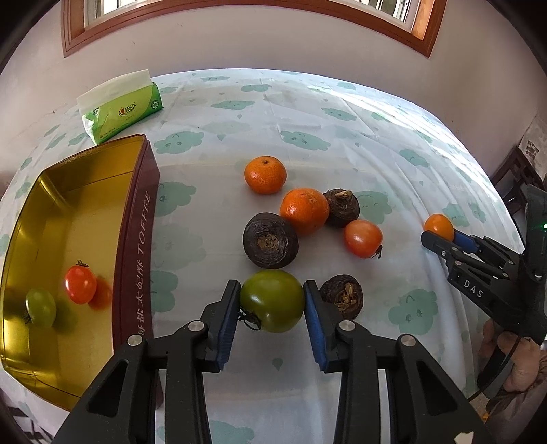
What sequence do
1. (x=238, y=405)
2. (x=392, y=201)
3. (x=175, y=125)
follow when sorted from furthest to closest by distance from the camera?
(x=175, y=125)
(x=392, y=201)
(x=238, y=405)

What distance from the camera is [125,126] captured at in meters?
0.247

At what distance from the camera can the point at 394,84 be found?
624 mm

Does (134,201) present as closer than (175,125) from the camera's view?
Yes

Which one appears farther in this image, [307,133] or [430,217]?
[307,133]

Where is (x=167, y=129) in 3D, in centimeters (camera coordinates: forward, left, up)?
(24.7, 15.0, 14.6)

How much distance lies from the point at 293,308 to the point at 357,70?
2.943 feet

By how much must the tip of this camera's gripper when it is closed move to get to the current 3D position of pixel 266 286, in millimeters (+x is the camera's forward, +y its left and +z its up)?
(-27, 3, 7)

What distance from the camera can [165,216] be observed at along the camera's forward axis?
174mm

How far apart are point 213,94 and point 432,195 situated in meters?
0.408

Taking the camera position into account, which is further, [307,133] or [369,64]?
[369,64]

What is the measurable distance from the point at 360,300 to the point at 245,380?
96 mm

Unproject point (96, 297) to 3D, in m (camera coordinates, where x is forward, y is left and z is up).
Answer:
(0.124, 0.147, -0.055)

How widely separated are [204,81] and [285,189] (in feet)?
1.234

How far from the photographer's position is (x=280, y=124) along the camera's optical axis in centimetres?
27.2

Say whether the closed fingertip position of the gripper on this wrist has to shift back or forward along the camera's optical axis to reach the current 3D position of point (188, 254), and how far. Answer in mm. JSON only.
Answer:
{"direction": "forward", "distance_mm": 28}

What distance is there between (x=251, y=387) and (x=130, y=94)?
0.394 metres

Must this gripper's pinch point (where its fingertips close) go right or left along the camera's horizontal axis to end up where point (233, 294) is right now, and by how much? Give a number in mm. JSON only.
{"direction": "left", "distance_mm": 19}

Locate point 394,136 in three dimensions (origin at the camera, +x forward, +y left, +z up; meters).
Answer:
(0.314, -0.226, 0.177)

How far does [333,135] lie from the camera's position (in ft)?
0.900

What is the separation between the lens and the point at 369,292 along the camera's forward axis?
0.513 ft

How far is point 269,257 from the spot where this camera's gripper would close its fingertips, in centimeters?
2.2

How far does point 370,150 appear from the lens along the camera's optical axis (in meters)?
0.268

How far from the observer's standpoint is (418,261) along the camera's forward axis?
0.582 feet

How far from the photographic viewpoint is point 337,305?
5.10 inches

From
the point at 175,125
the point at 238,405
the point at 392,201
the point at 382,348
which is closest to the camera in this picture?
the point at 382,348

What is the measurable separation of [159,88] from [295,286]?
1.635 ft
